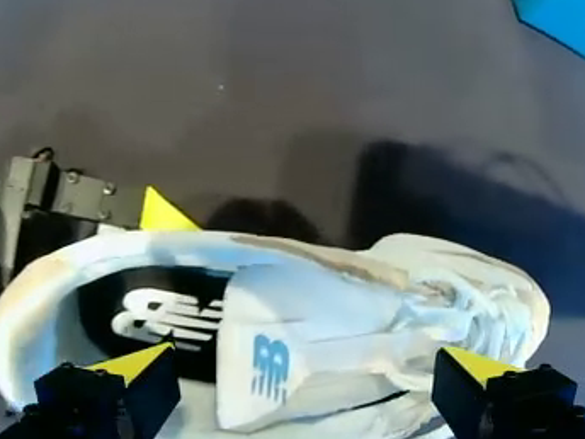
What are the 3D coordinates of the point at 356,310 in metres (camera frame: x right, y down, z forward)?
(0.023, 0.034, 0.128)

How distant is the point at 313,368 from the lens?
12.6cm

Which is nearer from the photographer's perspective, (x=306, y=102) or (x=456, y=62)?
(x=306, y=102)

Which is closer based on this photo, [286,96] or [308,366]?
[308,366]

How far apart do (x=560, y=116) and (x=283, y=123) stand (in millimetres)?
275

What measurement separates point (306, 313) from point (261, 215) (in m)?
0.094

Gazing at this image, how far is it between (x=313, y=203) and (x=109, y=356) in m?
0.144

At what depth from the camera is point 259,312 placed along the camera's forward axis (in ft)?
0.404

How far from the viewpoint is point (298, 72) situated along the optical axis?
0.723ft

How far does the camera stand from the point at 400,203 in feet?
0.742

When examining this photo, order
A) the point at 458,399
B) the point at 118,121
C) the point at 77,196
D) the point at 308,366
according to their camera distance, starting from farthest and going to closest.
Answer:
the point at 118,121 > the point at 77,196 > the point at 308,366 > the point at 458,399

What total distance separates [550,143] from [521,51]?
9.3 cm

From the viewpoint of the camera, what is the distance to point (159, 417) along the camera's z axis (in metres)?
0.089

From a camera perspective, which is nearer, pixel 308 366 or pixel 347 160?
pixel 308 366

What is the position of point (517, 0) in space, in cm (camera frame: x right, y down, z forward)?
(22.9, -22.7, 26.4)

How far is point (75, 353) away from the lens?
0.132 m

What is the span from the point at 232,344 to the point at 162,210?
0.242ft

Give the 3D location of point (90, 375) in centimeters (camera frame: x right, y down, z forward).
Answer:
(-5.0, 3.8, 7.3)

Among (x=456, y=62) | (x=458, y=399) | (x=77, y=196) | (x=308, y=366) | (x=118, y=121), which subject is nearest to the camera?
(x=458, y=399)

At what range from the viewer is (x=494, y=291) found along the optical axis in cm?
15.2

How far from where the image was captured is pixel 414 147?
0.232m

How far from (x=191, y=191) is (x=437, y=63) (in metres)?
0.204

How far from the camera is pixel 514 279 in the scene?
0.170m
